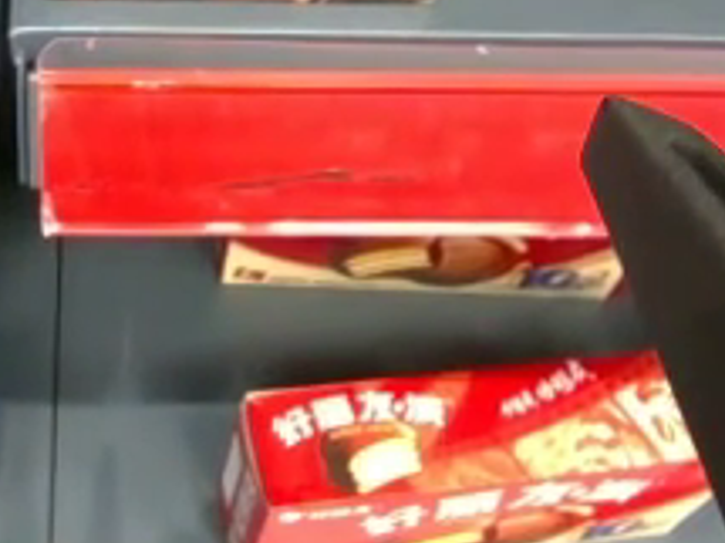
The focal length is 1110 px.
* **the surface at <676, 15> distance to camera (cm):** 27.4
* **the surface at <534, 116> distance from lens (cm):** 26.1
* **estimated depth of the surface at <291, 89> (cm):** 24.6
